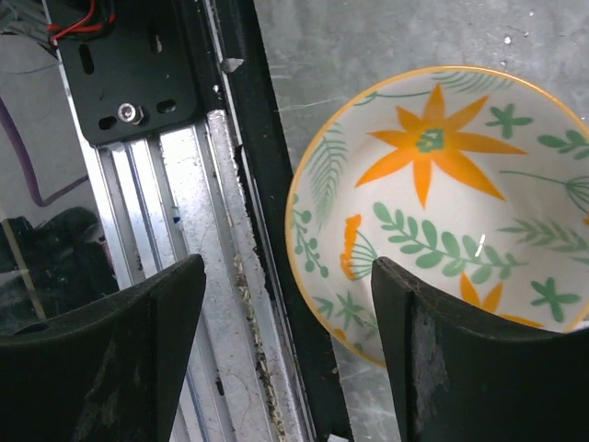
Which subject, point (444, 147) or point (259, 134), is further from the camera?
point (259, 134)

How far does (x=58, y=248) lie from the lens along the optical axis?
0.745 feet

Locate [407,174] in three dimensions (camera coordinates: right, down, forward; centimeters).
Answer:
(5.2, -2.2, 17.8)

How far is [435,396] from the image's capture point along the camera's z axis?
0.262 feet

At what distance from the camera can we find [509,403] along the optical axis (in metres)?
0.057

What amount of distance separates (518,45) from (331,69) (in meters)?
0.091

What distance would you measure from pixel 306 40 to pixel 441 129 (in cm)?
8.4

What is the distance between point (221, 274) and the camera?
0.676 feet

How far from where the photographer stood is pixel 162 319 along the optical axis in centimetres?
10.5

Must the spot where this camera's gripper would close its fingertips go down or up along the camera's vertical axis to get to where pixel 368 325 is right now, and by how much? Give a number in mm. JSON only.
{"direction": "down", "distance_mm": 29}

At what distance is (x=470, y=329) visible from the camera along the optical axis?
0.070 metres

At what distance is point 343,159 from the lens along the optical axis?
159 mm

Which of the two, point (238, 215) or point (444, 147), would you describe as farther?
point (238, 215)

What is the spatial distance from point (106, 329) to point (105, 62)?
0.170m

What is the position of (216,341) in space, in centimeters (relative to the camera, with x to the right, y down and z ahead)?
(-5.0, 7.2, 21.2)

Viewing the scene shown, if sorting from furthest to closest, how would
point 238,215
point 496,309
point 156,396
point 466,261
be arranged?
point 238,215 → point 466,261 → point 496,309 → point 156,396

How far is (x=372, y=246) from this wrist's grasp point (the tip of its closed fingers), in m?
0.052

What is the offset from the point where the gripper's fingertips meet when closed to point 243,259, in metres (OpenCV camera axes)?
(-0.030, 0.006, 0.054)

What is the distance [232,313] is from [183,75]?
0.436 ft

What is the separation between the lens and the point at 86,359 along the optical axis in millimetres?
68

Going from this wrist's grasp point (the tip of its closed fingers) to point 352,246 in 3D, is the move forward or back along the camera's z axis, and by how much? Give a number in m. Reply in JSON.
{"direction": "forward", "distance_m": 0.031}

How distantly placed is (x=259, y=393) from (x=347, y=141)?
155mm

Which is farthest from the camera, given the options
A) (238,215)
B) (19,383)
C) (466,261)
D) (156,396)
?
(238,215)

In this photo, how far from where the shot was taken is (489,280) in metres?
0.170

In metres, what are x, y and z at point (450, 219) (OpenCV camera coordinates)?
(0.074, 0.001, 0.179)

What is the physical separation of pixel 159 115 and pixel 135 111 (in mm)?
12
